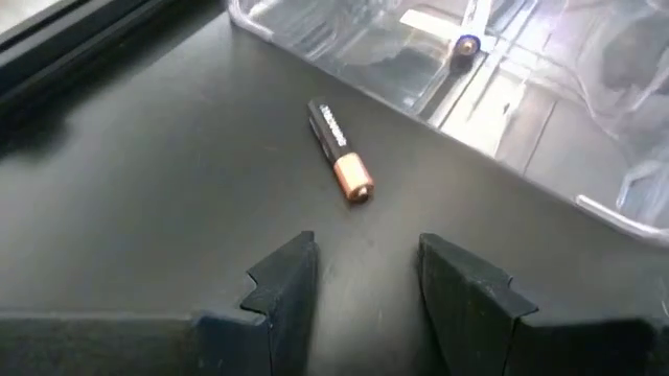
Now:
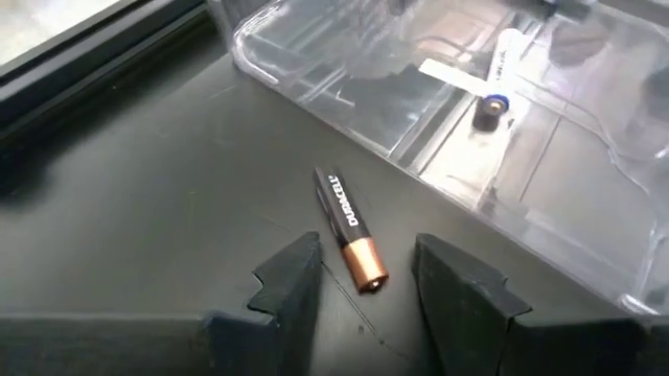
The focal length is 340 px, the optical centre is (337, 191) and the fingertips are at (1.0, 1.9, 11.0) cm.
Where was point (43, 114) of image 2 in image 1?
[59, 71]
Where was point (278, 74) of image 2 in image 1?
[276, 28]
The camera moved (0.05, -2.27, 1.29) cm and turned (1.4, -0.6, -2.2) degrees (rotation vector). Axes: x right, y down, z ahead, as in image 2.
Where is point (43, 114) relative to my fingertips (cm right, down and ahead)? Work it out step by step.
Same point in image 1: (59, 71)
Lens distortion: small
With the camera's turn undone = (59, 71) rotated by (-1.4, 0.6, 2.2) degrees = (72, 71)
Shift in y = 71 - 114 = -43 px
Pixels from centre = 71 - 191 = -120 px
Depth = (focal length · move down - pixels from centre · move ahead) / shift = (340 · (-2.27) - (-120) · 1.29) / (-43) = (-771.8 - (-154.8)) / (-43) = -617 / (-43) = 14.3 cm
Right of the camera ≈ -12.6 cm
Down from the camera ≈ -3.3 cm
From the fingertips = (right, down, depth) - fingertips = (-12.6, -3.3, 14.3) - (1.0, 1.9, 11.0) = (-13.6, -5.2, 3.3) cm
Between the fingers? no
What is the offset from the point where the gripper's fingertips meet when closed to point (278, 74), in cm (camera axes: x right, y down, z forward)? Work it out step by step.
Same point in image 1: (276, 28)
Lens distortion: small
With the camera's turn undone = (276, 28) rotated by (-1.4, 0.6, 2.2) degrees = (286, 36)
Shift in y = 36 - 74 = -38 px
Pixels from centre = 36 - 191 = -155 px
Depth = (focal length · move down - pixels from centre · move ahead) / shift = (340 · (-2.27) - (-155) · 1.29) / (-38) = (-771.8 - (-199.95)) / (-38) = -571.85 / (-38) = 15.0 cm
Right of the camera = (x - centre x) · depth / focal length = (278 - 337) · 15.0 / 340 = -2.6 cm
Down from the camera = (y - centre y) · depth / focal length = (74 - 191) · 15.0 / 340 = -5.2 cm
From the fingertips = (right, down, depth) - fingertips = (-2.6, -5.2, 15.0) - (1.0, 1.9, 11.0) = (-3.6, -7.1, 4.0) cm
Between the fingers? no
